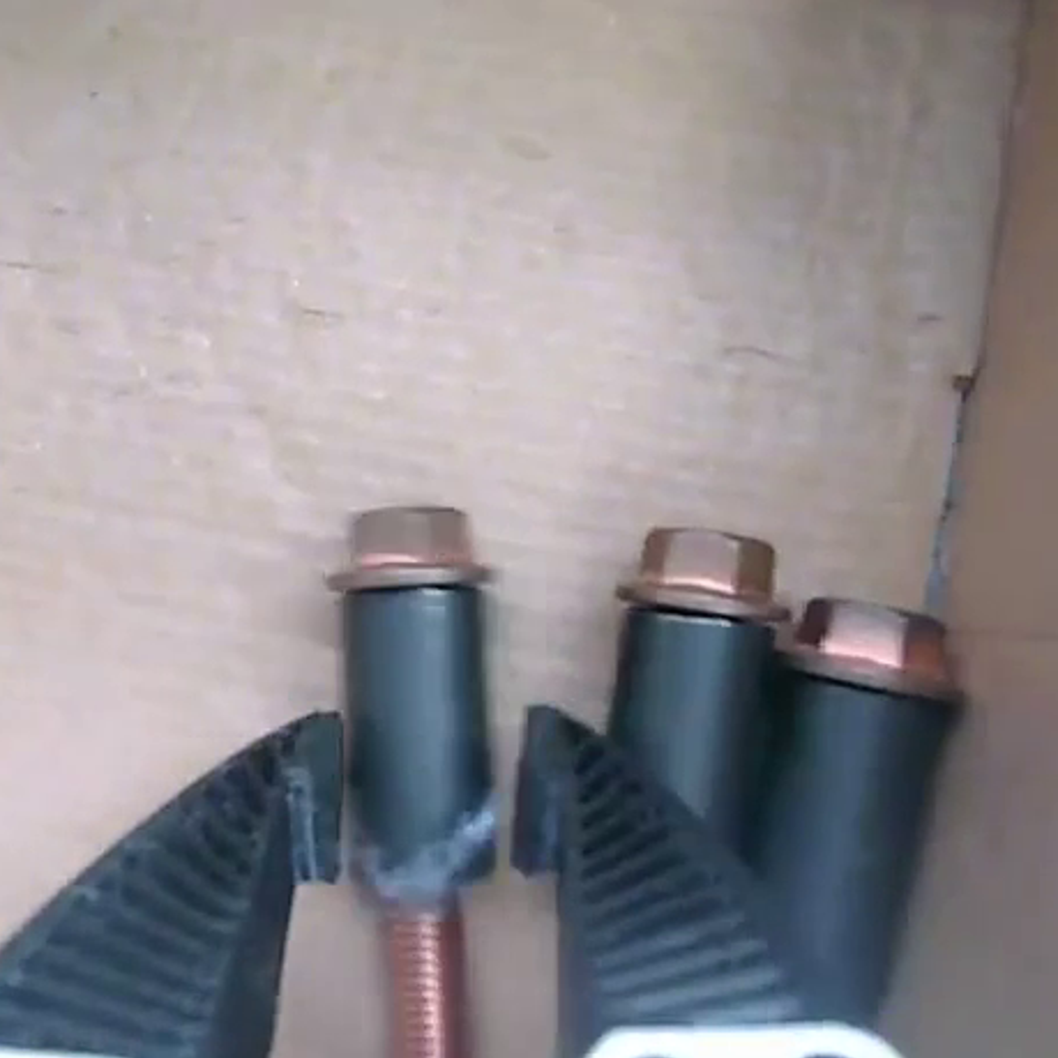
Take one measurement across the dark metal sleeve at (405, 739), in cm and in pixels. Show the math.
Real size ≈ 1.8 cm
Endpoints: (350, 742), (486, 735)
Apparent size = √((486 − 350)² + (742 − 735)²) = 136 px
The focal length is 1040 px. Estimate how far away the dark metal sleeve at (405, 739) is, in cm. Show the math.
Distance from the camera = focal length × real size / apparent size = 1040 × 1.8 / 136 = 13.8 cm
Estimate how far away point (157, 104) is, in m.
0.16
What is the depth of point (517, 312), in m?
0.15
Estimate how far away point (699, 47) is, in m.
0.15
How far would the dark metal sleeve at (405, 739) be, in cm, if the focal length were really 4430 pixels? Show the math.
Distance from the camera = focal length × real size / apparent size = 4430 × 1.8 / 136 = 58.6 cm
